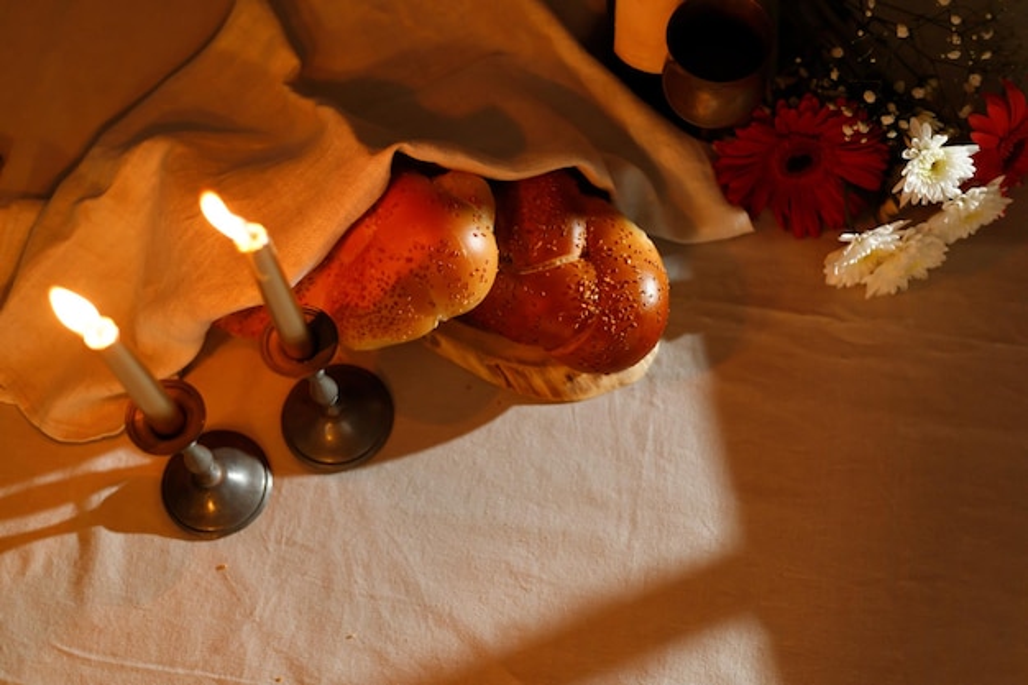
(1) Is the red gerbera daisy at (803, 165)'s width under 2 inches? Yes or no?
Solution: No.
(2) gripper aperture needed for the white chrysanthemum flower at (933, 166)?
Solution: Roughly 1.8 inches.
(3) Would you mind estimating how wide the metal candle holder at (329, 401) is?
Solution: Roughly 2.7 inches.
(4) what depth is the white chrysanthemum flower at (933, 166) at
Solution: Roughly 37.5 inches.
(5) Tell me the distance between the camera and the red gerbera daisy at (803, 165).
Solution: Roughly 39.8 inches.
